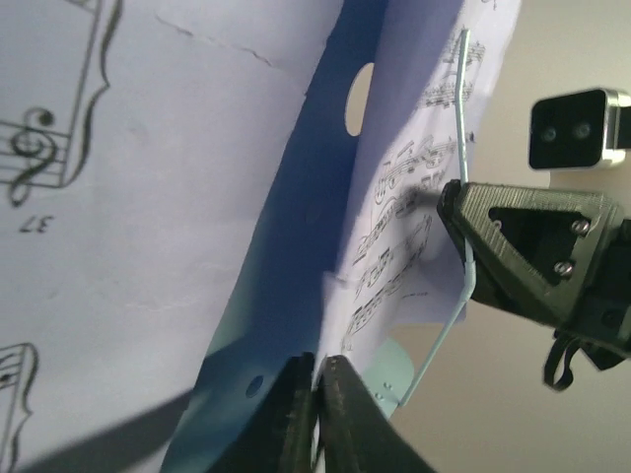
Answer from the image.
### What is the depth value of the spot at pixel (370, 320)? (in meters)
Approximately 0.19 meters.

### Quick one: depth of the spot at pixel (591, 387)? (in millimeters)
Roughly 522 millimeters.

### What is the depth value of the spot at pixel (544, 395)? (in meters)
The spot at pixel (544, 395) sits about 0.55 meters away.

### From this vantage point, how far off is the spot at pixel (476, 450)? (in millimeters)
Close to 605 millimeters.

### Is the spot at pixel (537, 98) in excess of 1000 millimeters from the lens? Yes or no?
No.

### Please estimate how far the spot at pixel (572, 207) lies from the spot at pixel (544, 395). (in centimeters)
I get 49 centimeters.

